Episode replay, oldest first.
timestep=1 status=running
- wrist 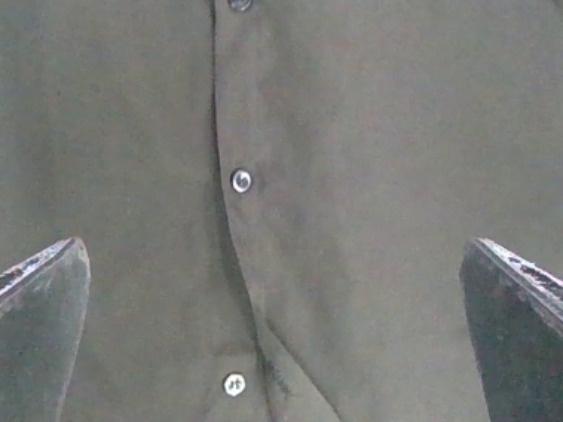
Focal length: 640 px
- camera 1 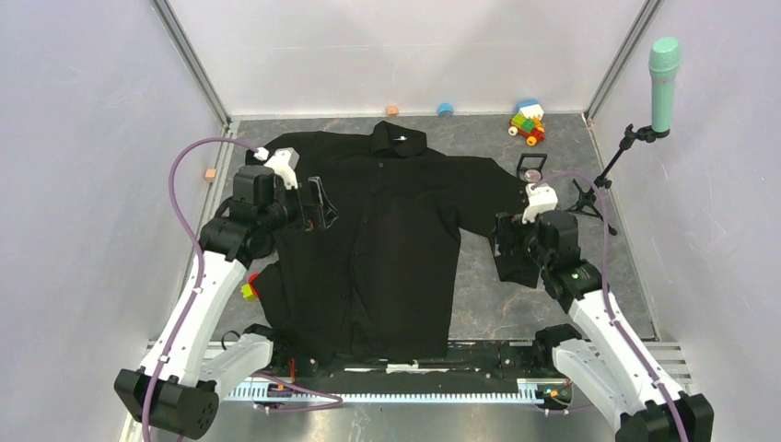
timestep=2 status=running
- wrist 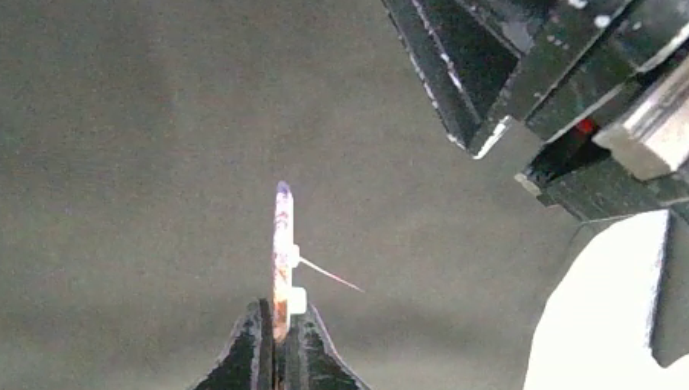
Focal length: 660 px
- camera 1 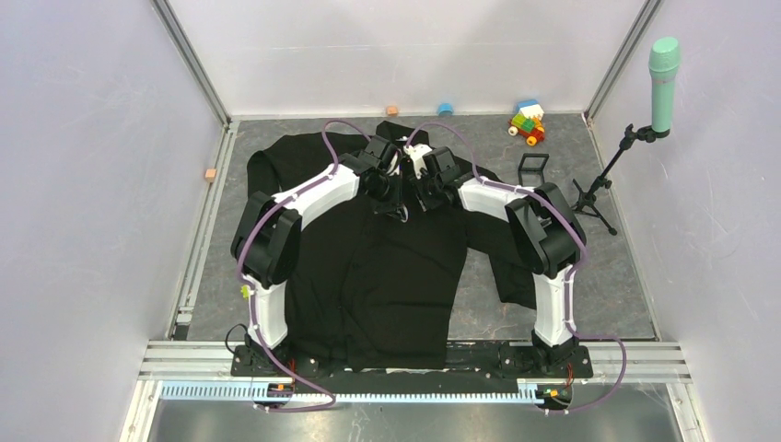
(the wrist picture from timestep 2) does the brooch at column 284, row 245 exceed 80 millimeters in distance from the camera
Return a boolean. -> true
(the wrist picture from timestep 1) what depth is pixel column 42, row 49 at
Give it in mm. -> 319 millimeters
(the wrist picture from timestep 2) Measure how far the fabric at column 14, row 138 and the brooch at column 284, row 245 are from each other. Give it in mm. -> 75 millimeters
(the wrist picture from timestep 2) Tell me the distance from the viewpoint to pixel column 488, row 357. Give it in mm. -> 303 millimeters
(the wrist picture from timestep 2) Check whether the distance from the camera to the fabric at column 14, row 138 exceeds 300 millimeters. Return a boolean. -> false
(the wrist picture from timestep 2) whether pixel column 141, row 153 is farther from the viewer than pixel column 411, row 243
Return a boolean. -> false
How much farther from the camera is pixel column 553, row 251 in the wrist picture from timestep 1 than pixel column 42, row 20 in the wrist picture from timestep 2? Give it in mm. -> 306 millimeters
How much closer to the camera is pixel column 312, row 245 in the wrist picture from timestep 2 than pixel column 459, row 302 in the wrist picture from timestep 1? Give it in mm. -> 206 millimeters
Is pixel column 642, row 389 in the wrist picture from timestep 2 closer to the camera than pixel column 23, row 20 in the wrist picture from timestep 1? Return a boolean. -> false
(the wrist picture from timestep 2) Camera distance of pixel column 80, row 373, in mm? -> 195 millimeters
